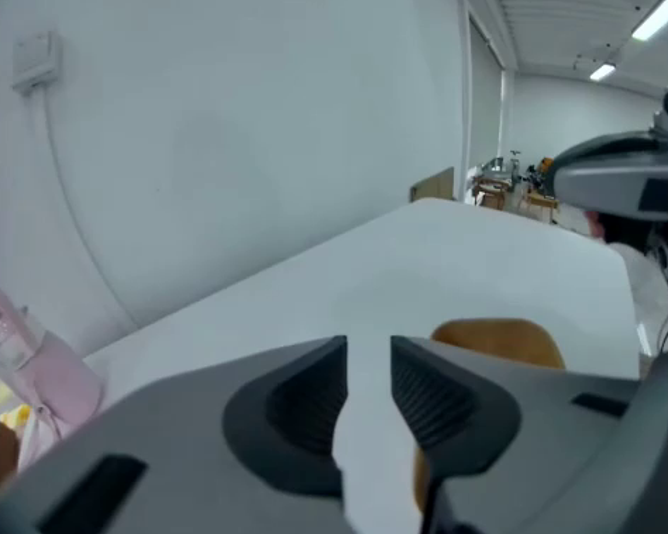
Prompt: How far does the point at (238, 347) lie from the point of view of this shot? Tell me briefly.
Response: It's 0.303 m away.

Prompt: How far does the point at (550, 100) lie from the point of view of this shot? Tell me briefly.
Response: It's 2.066 m away.

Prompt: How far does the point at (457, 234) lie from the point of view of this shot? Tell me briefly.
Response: It's 0.434 m away.

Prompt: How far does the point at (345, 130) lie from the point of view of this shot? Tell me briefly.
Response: It's 0.546 m away.

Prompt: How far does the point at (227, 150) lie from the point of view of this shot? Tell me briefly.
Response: It's 0.383 m away.

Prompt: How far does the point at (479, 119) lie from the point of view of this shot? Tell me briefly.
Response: It's 1.915 m away.

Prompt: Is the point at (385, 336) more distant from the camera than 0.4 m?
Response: no

